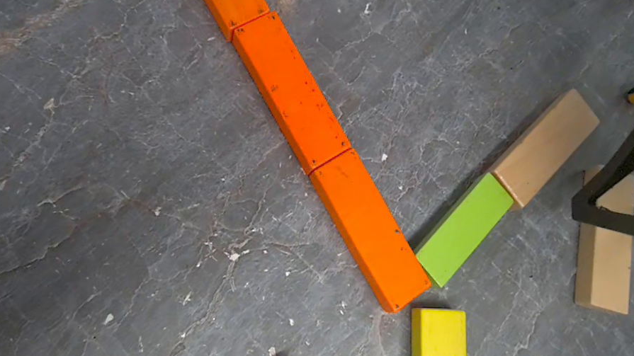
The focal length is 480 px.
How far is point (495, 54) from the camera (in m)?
0.330
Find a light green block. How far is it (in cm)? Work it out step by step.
Position in the image: (458, 234)
Opposite edges: (426, 271), (501, 184)
Apparent size = sqrt((501 - 426)^2 + (271 - 184)^2) = 115 px
Real size: about 7.3 cm
Distance from the camera = focal length * real size / apparent size = 480 * 7.3 / 115 = 30.5 cm
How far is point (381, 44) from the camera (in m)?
0.310
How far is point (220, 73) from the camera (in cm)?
28.1
